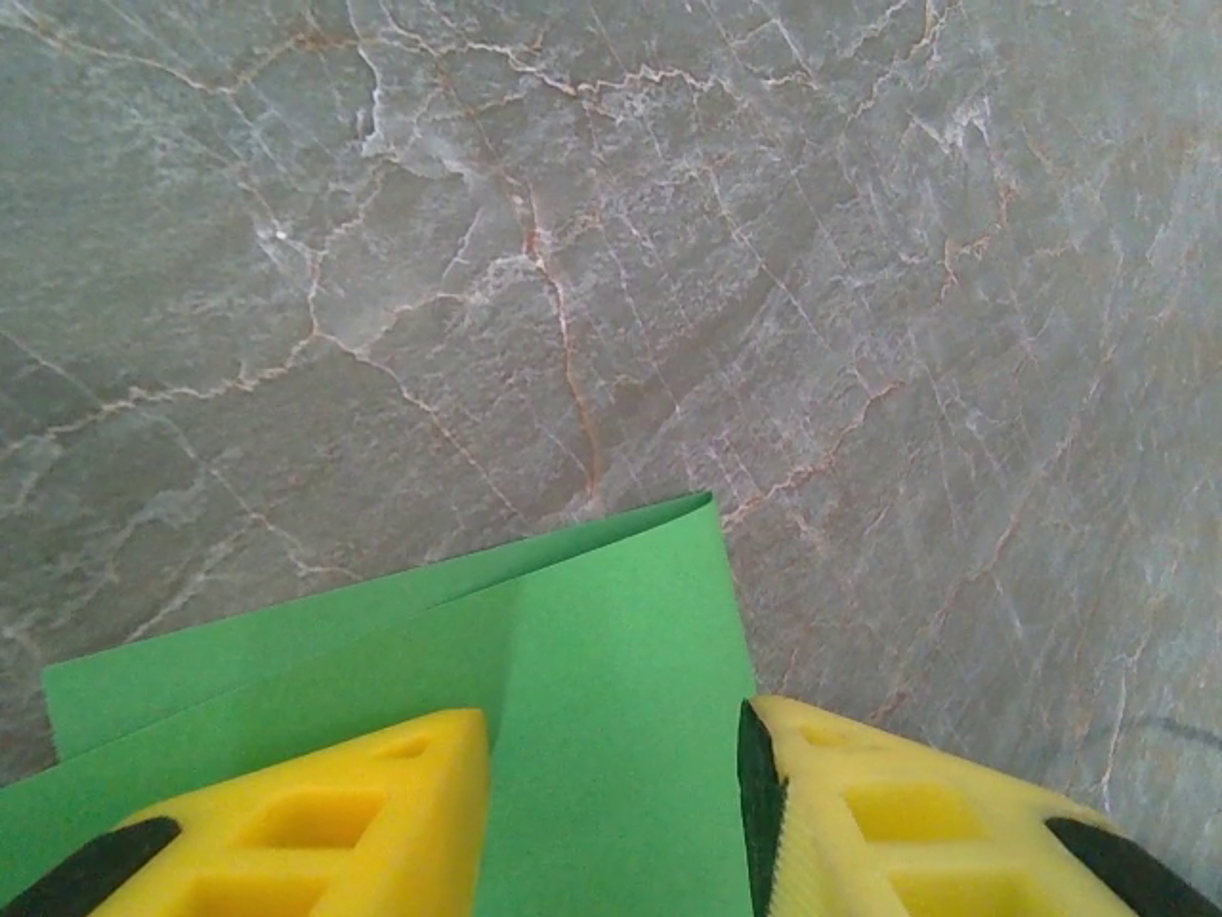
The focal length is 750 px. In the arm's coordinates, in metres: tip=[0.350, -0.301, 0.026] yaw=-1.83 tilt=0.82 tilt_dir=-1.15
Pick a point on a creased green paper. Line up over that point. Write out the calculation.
Creased green paper: at (613, 650)
Spot straight below the gripper: (553, 714)
Offset right in the picture ≈ 0.011 m
Offset up in the picture ≈ 0.007 m
Picture right, in the arm's axes = (cos(yaw), sin(yaw)) = (cos(-1.83), sin(-1.83)) = (-0.256, -0.967)
Picture up, in the arm's axes = (-sin(yaw), cos(yaw)) = (0.967, -0.256)
Move = offset right · picture right + offset up · picture up = 0.011 · (-0.256, -0.967) + 0.007 · (0.967, -0.256) = (0.004, -0.012) m
Target = tip + move = (0.350, -0.301) + (0.004, -0.012) = (0.354, -0.313) m
Length of the move = √(0.004² + (-0.012)²) = 0.013 m
Lined up already (within 0.02 m)? 0.013 < 0.02, so yes
